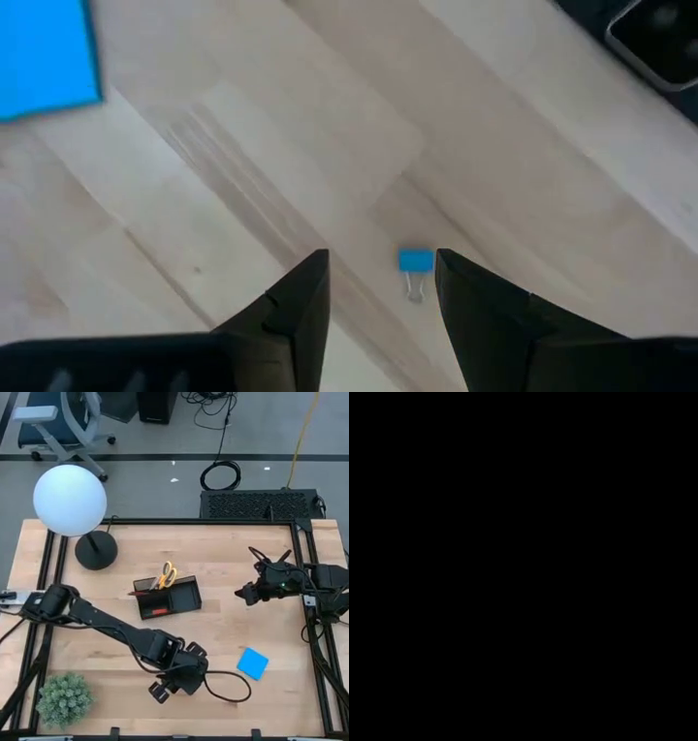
Measure the gap from the fingertips to the small blue binder clip @ (414, 261). Answer in centimetres. Leave out the unit.
Answer: 6
